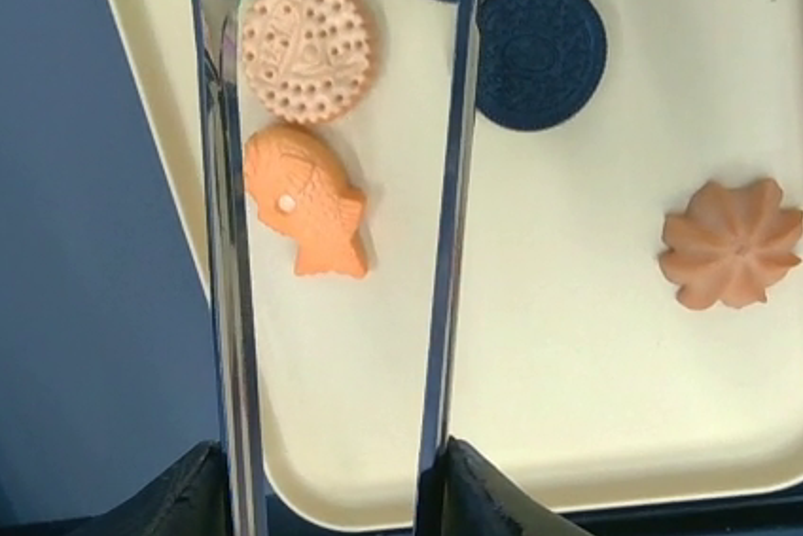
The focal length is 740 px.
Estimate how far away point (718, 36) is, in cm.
22.7
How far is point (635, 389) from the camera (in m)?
0.274
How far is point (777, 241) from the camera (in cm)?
23.4
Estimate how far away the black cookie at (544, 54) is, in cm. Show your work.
Actual span ~ 3.8 cm
Endpoints: (480, 54), (605, 54)
Span in pixels = 605 - 480 = 125 px
Distance from the camera = focal length * actual span / span in pixels = 740 * 3.8 / 125 = 22.5 cm
